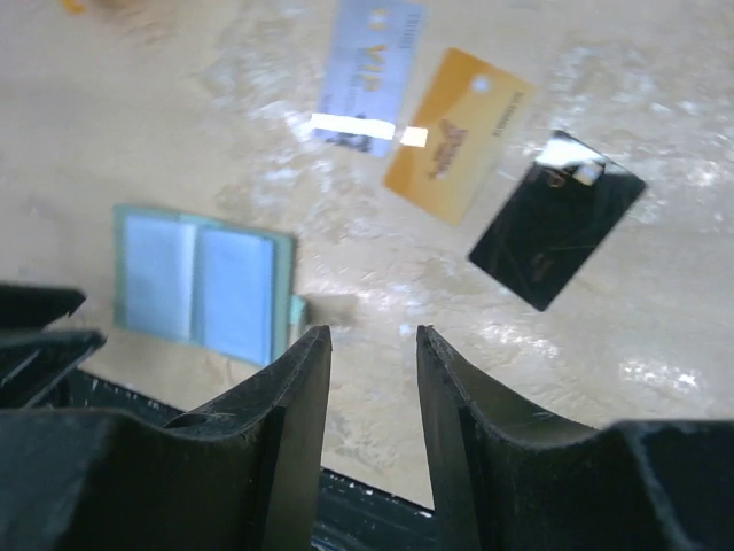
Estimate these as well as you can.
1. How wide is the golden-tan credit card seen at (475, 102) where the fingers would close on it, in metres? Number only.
0.054
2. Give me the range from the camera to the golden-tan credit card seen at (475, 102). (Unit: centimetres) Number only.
24.9
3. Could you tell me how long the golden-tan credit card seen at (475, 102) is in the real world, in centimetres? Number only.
8.5
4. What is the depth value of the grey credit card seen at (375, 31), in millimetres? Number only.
263
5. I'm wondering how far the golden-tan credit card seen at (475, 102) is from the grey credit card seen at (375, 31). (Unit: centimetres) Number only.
7.4
